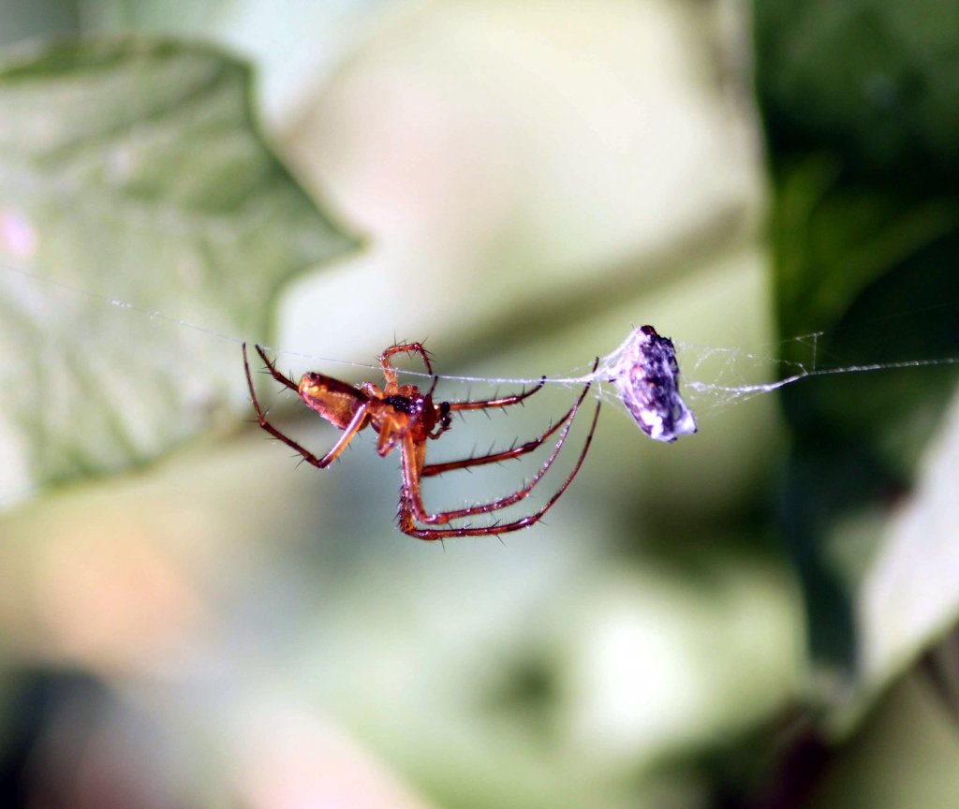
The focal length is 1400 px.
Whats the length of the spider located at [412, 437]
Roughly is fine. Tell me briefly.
around 2 centimetres
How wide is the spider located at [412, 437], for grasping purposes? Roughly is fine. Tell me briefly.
Probably around 1 centimetre.
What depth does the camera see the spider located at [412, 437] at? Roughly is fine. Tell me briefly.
Estimated at 8 centimetres.
